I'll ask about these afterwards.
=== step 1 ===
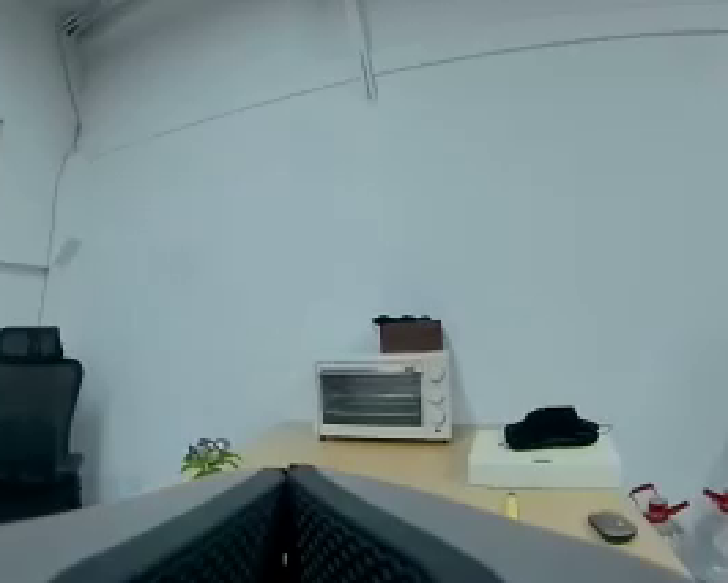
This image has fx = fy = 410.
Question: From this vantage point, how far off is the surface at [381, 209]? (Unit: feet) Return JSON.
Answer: {"answer_ft": 5.0}

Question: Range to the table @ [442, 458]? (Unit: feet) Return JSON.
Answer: {"answer_ft": 3.5}

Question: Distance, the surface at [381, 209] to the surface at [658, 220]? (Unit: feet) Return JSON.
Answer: {"answer_ft": 3.2}

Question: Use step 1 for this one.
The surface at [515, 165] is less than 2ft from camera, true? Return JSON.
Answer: {"answer": false}

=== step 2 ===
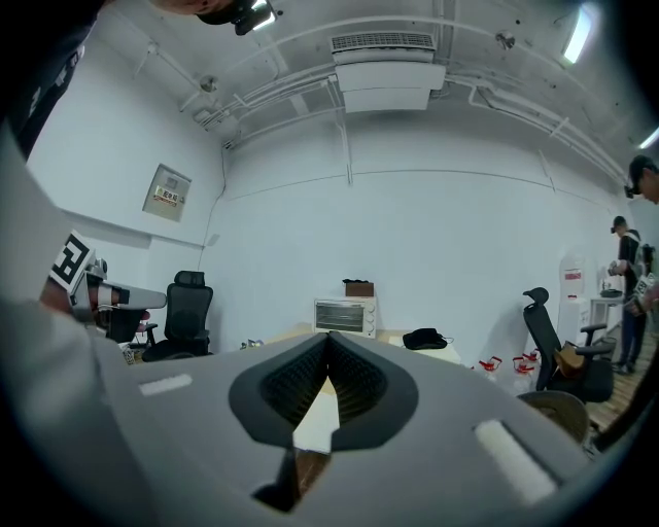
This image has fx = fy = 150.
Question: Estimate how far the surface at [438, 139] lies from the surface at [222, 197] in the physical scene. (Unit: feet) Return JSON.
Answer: {"answer_ft": 8.7}

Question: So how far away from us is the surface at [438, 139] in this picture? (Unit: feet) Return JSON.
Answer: {"answer_ft": 3.9}

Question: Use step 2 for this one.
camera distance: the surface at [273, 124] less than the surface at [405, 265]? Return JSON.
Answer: {"answer": false}

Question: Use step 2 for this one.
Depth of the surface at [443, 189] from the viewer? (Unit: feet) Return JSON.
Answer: {"answer_ft": 3.7}

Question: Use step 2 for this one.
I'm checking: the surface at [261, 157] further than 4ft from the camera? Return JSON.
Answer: {"answer": true}

